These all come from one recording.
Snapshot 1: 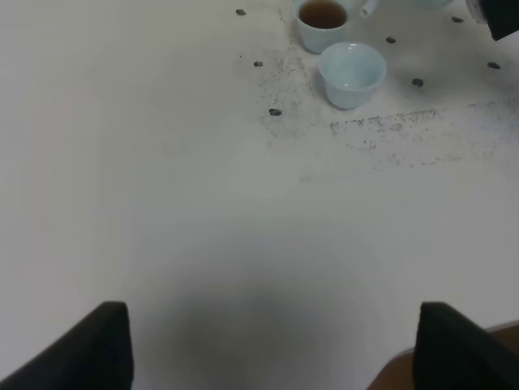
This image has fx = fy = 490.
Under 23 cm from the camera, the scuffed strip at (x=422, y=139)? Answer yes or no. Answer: No.
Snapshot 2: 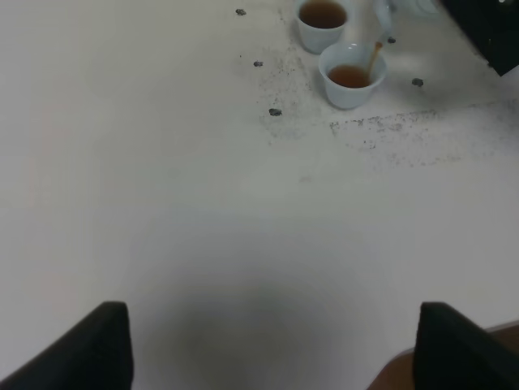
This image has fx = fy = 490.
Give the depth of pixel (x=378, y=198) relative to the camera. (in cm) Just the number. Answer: 37.3
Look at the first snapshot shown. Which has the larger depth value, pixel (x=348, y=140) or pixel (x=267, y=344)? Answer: pixel (x=348, y=140)
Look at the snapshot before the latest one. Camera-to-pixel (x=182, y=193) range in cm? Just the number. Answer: 37.1
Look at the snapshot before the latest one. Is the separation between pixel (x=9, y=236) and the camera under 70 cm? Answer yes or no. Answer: Yes.
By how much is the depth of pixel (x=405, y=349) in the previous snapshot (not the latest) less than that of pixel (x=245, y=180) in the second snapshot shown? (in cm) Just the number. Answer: 27.5
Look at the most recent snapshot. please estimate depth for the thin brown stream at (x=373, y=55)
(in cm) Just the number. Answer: 42.2
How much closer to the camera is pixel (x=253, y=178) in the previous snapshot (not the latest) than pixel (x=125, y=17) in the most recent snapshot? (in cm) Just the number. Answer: 11.1
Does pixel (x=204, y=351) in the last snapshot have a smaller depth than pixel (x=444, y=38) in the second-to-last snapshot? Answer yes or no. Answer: Yes.
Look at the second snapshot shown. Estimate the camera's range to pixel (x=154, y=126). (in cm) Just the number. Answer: 41.0
